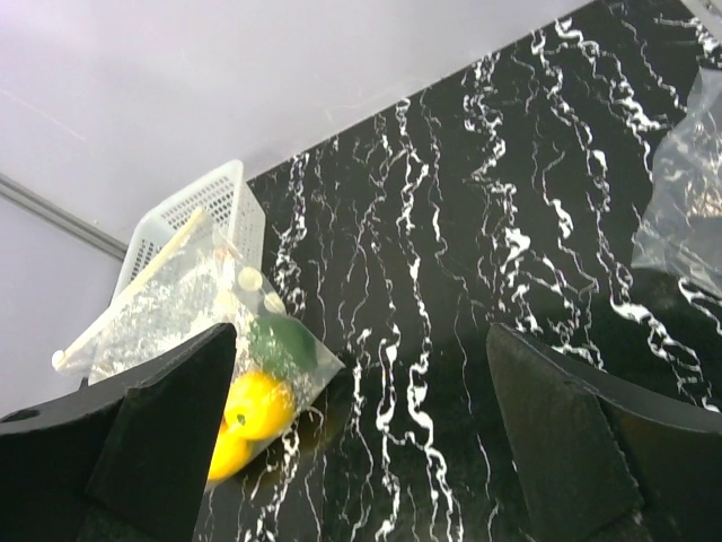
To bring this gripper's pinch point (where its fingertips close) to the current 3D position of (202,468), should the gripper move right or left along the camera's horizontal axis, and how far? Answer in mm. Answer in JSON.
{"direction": "left", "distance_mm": 43}

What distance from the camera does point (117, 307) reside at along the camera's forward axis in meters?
0.520

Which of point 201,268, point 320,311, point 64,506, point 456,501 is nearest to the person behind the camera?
point 64,506

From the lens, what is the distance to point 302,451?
0.506m

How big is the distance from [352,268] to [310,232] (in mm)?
126

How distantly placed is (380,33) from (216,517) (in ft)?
2.274

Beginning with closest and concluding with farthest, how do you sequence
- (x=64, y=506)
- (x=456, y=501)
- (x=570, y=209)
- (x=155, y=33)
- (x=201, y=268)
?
(x=64, y=506)
(x=456, y=501)
(x=570, y=209)
(x=201, y=268)
(x=155, y=33)

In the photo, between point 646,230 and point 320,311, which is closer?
point 646,230

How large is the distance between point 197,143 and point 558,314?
69.0cm

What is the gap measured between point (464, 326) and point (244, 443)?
0.281 m

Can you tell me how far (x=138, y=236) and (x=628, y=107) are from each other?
2.521ft

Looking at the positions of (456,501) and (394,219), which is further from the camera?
(394,219)

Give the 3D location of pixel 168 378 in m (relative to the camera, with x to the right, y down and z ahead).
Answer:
(-0.044, 0.023, 0.099)

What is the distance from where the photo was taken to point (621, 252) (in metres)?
0.424

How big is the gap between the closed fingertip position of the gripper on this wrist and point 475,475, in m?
0.313

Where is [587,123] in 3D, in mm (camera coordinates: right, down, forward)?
(262, -180, 518)

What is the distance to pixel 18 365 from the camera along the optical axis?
804 mm

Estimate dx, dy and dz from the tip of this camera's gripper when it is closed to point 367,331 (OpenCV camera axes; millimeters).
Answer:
(4, 48, 392)

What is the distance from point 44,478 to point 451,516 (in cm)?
39.8

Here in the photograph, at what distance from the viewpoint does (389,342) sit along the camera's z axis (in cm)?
51.6

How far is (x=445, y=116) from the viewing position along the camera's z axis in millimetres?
659

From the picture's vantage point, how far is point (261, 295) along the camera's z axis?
0.513 meters

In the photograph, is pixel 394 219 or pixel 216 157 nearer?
pixel 394 219

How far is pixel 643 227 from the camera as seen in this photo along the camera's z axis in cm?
42.1

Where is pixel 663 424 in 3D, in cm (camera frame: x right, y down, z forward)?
(4.6, 2.3, 6.7)

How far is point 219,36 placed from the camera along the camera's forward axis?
0.649m

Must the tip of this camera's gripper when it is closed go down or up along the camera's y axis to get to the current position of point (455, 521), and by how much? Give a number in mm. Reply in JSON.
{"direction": "down", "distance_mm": 197}
